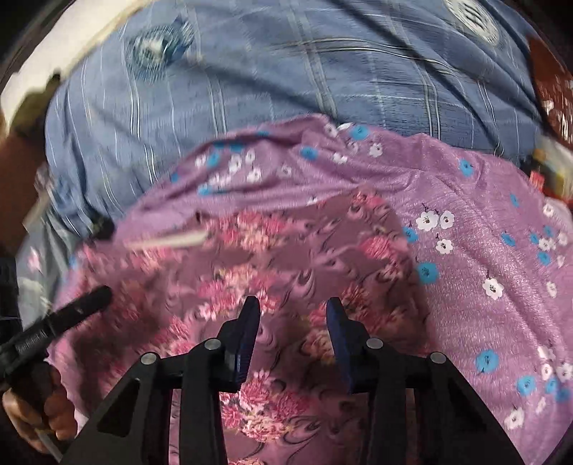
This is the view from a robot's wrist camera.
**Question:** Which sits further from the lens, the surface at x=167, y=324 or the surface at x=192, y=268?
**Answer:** surface at x=192, y=268

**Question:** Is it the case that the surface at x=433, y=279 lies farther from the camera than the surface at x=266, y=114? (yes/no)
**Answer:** No

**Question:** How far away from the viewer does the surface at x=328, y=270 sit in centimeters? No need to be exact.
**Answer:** 19

